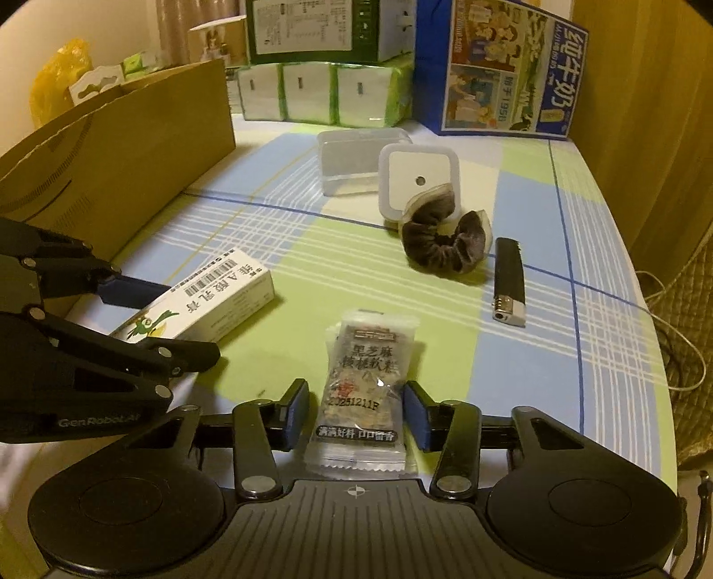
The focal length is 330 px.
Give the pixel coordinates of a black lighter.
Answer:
(508, 280)

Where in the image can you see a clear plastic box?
[351,162]

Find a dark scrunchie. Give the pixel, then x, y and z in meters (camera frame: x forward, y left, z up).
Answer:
[443, 242], at (0.223, -0.061, 0.045)

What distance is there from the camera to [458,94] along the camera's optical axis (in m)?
0.366

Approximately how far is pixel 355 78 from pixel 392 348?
0.388 metres

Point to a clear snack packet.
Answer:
[363, 392]

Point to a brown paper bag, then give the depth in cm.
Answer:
(116, 151), 21.0 cm

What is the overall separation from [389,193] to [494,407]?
6.79 inches

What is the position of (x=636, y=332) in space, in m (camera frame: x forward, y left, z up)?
(0.197, -0.225, -0.019)

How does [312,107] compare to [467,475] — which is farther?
[312,107]

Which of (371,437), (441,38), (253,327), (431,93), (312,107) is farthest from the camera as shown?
(312,107)

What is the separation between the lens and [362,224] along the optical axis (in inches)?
10.73

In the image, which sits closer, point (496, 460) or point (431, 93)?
point (496, 460)

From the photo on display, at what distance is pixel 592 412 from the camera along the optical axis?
0.159m

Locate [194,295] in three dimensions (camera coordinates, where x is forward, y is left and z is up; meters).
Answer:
(0.183, 0.096, 0.008)

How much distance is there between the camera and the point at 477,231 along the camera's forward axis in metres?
0.208

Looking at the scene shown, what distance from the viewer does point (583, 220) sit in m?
0.291

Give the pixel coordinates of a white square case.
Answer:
(419, 180)

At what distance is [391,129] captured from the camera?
0.278m

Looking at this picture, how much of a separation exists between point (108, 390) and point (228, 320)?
4.16 inches

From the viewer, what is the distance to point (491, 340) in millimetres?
197

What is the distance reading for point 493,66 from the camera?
339 mm

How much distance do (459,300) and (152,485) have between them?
0.671 feet
